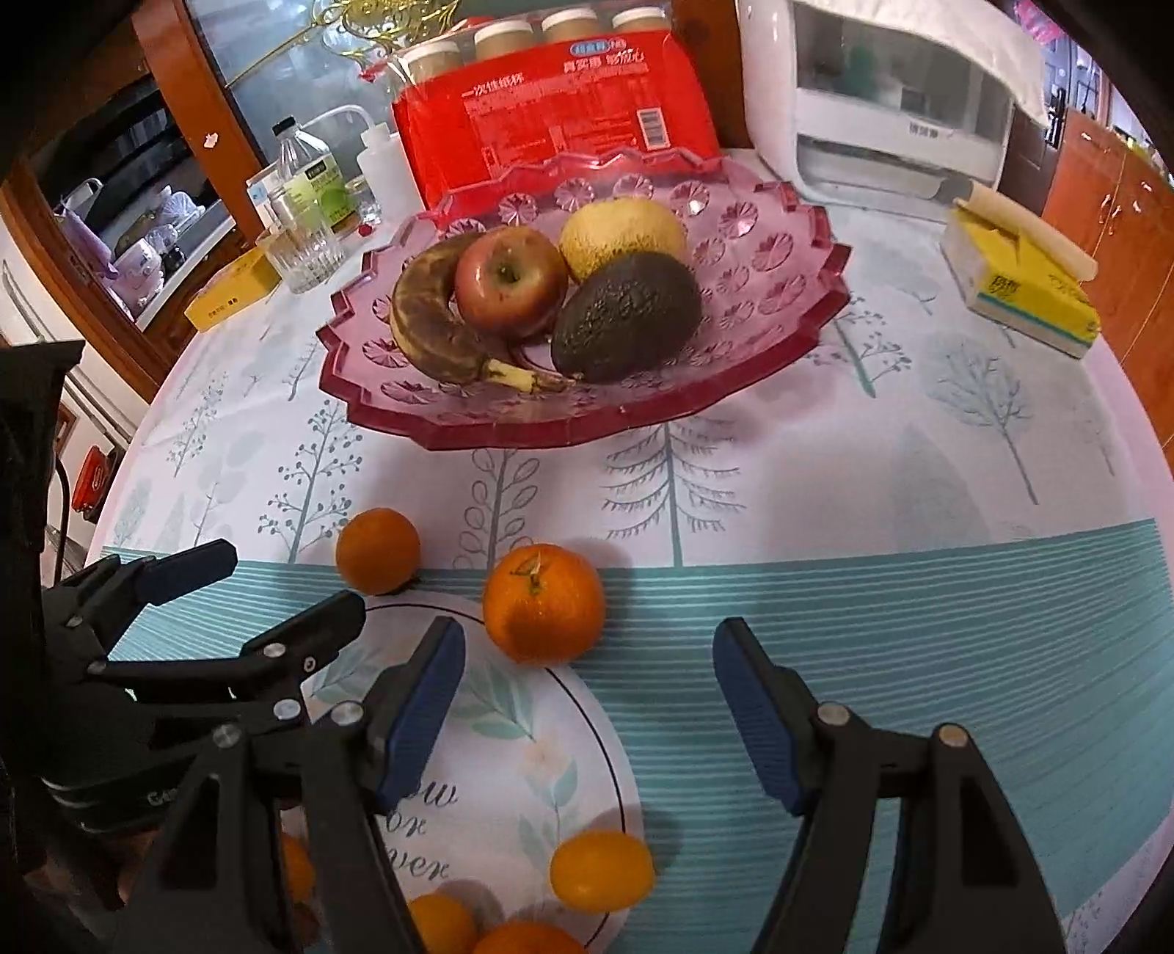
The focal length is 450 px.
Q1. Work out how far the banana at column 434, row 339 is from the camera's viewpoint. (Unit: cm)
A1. Approximately 19.7 cm

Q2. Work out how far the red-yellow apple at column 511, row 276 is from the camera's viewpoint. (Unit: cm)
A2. Approximately 21.1 cm

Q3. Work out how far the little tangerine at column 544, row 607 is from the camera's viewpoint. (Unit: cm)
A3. Approximately 14.5 cm

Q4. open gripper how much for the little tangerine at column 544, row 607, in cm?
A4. Approximately 4.3 cm

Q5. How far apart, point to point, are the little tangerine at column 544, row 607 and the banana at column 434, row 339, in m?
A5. Approximately 0.139 m

